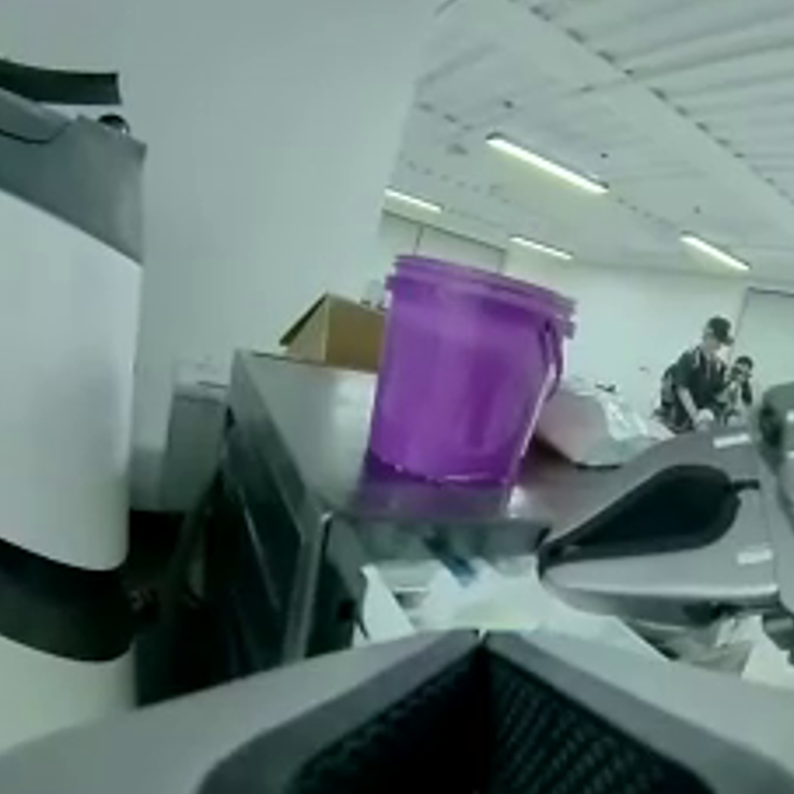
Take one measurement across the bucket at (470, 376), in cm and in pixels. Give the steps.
Physical size ≈ 14.5 cm
Opposite edges: (380, 366), (558, 387)
Size in pixels = √((558 - 380)² + (387 - 366)²) = 179 px
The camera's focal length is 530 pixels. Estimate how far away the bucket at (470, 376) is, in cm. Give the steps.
Distance from the camera = focal length · physical size / size in pixels = 530 · 14.5 / 179 = 42.9 cm
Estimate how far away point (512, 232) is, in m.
5.823
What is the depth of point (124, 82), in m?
1.189
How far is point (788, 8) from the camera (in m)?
1.787
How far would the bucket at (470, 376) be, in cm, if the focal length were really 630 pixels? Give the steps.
Distance from the camera = focal length · physical size / size in pixels = 630 · 14.5 / 179 = 51.0 cm
